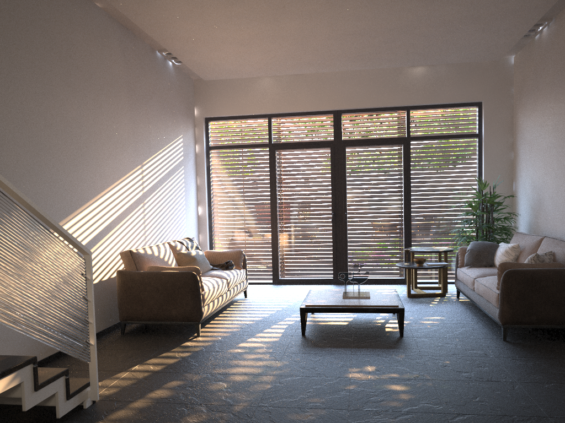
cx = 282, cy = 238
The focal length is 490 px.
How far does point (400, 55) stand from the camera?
6.88 metres

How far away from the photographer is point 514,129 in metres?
7.55

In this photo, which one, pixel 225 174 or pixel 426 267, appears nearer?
pixel 426 267

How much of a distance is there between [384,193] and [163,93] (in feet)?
12.6

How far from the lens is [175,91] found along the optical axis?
748 cm

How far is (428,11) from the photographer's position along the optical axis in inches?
211

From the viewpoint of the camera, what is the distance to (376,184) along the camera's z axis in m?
8.14

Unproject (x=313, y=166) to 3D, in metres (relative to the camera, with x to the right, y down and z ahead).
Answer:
(0.53, -1.23, 8.28)

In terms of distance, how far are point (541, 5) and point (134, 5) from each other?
14.1 feet

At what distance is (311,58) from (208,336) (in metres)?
4.18

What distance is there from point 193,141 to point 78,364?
4869 millimetres

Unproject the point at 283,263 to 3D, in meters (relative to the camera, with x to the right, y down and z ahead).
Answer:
(0.02, 0.44, 8.47)

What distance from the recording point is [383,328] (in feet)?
17.1

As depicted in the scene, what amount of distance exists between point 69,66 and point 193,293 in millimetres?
2518

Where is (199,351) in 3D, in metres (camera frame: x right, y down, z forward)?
(-0.78, 1.05, 4.56)

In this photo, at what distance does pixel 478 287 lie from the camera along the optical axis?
5.46m

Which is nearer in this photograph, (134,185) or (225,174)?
(134,185)

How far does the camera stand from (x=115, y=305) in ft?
18.1

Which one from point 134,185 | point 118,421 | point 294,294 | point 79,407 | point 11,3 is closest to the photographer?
point 118,421

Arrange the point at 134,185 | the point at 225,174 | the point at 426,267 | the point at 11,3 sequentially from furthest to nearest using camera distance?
the point at 225,174
the point at 426,267
the point at 134,185
the point at 11,3

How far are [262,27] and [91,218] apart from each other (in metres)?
2.92

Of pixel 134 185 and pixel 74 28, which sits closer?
pixel 74 28

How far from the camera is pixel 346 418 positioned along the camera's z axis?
119 inches
